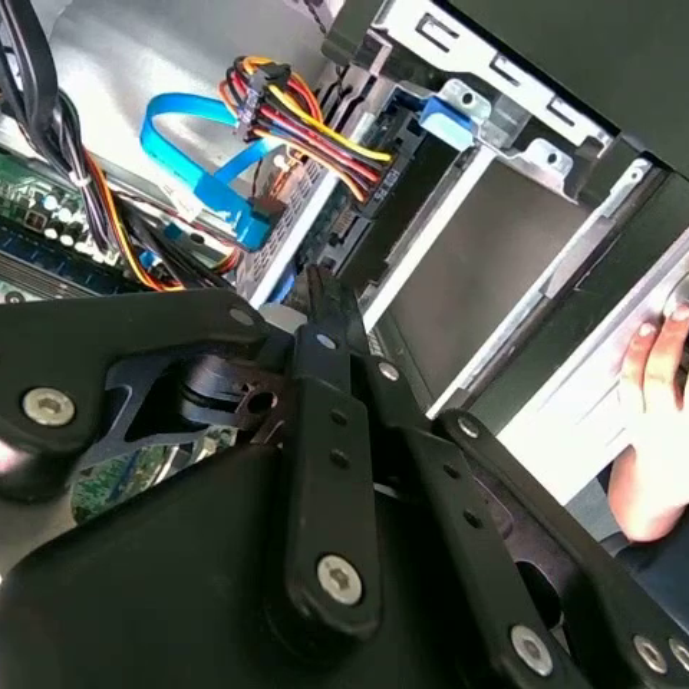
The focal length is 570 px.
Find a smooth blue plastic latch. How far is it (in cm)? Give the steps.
Pixel: (441, 118)
Edge pixels: (423, 108), (474, 141)
Apparent size = sqrt((474 - 423)^2 + (141 - 108)^2) = 61 px
Physical size: about 1.9 cm
Depth = focal length * physical size / apparent size = 570 * 1.9 / 61 = 17.8 cm
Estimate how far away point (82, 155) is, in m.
0.252
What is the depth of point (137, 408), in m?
0.103
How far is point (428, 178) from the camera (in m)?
0.189
